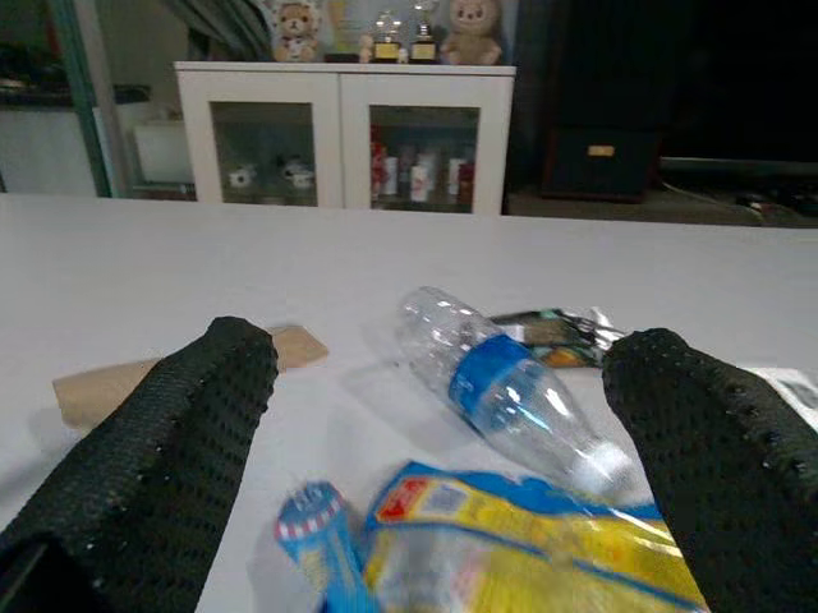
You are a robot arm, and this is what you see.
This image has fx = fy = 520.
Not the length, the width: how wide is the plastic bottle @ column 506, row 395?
4.8 cm.

